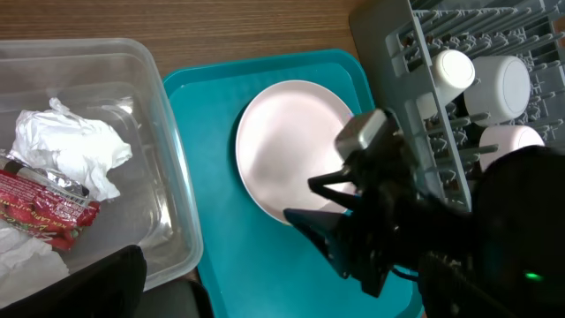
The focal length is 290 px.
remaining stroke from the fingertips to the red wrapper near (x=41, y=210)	4.6 inches
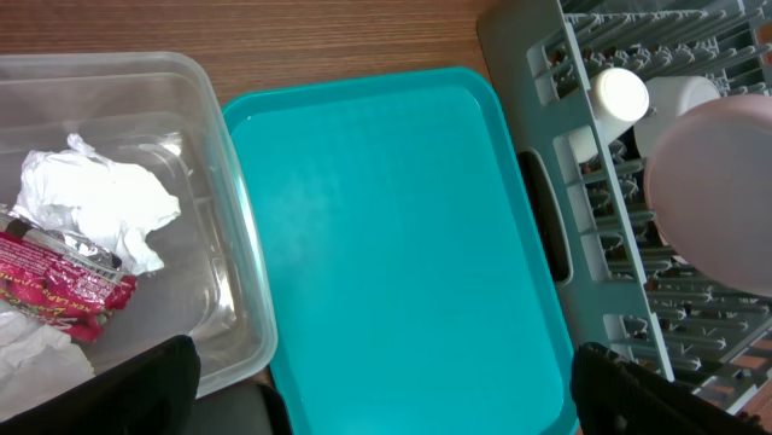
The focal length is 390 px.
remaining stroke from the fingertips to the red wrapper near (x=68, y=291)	4.6 inches
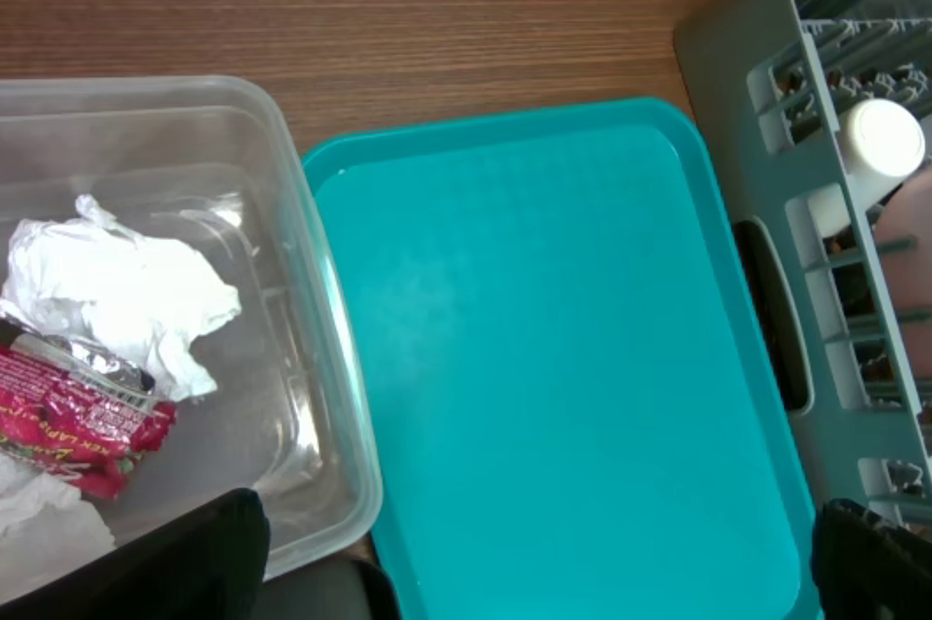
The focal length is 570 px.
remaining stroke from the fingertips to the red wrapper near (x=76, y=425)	4.6 inches
